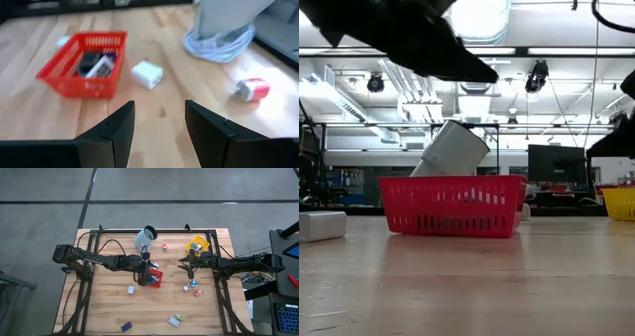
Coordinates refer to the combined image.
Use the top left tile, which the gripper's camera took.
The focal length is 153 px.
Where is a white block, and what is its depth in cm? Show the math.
Location: (148, 74)
Endpoints: (136, 65), (159, 82)
Size in the image = √((159 - 136)² + (82 - 65)²) = 29 px
True size ≈ 5.3 cm
Distance = focal length × true size / size in the image = 153 × 5.3 / 29 = 28.0 cm
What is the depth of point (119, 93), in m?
0.268
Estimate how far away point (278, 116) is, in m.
0.224
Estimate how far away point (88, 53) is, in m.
0.303
